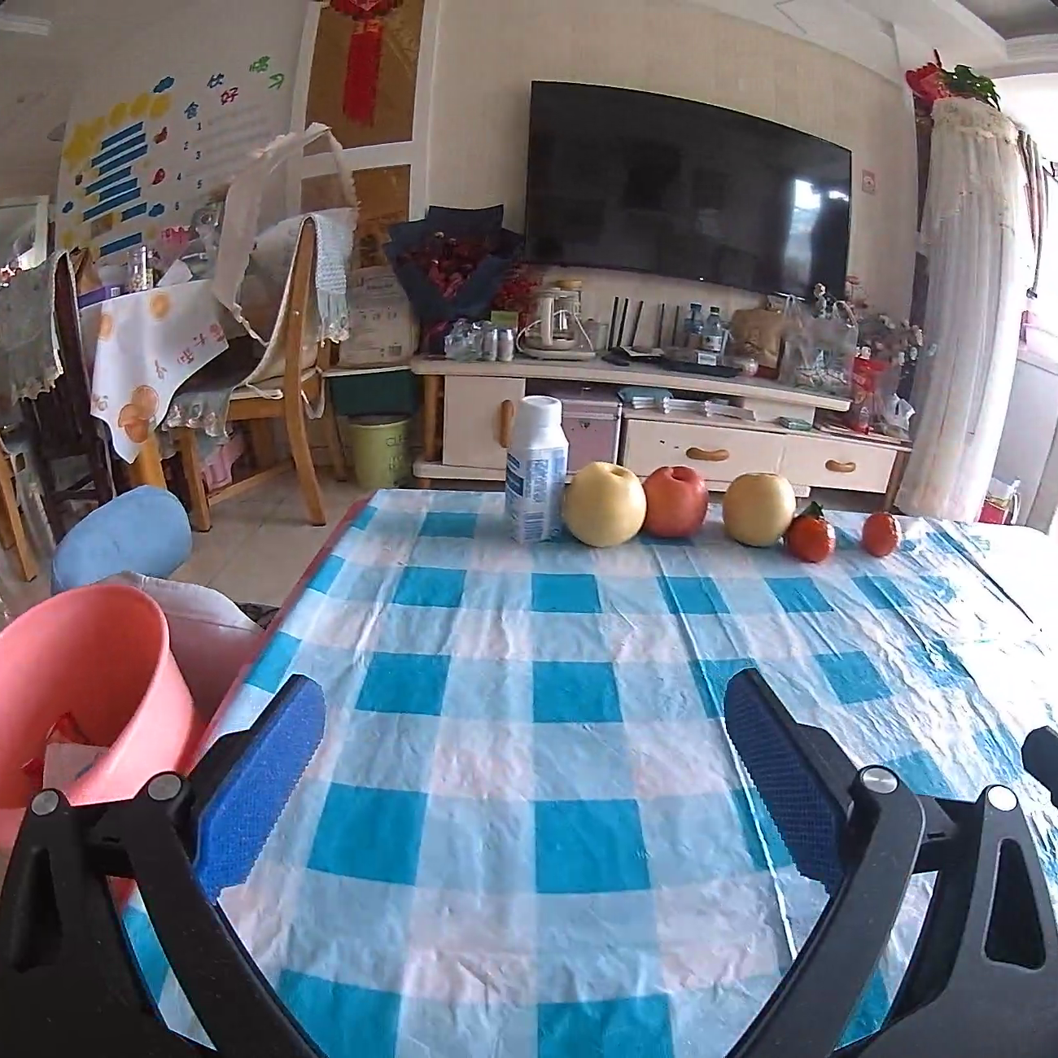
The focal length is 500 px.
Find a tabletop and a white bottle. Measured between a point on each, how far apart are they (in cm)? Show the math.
Tabletop: at (566, 652), depth ≈ 34.9 cm
White bottle: at (537, 471), depth ≈ 44.9 cm
Offset in the image plane ≈ 14.2 cm
Depth offset = 44.9 − 34.9 = 10.0 cm
Distance = √(offset in the image plane² + depth offset²) = √(14.2² + 10.0²) = 17.4 cm
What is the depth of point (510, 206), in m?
1.42
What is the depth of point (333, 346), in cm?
151.6
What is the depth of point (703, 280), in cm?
150.5
